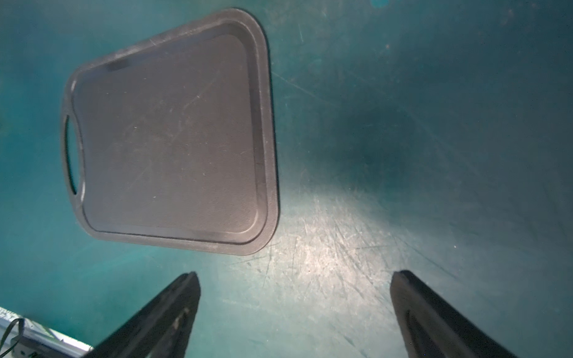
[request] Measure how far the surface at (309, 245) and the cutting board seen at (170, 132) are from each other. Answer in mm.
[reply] 177 mm.
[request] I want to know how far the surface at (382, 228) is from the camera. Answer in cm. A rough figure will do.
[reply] 15 cm.
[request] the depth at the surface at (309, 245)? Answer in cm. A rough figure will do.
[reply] 17 cm.
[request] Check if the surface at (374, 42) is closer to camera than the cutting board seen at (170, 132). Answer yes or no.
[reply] Yes.
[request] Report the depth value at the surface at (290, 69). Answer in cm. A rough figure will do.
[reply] 17 cm.
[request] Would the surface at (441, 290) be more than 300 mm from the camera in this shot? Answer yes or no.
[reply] No.
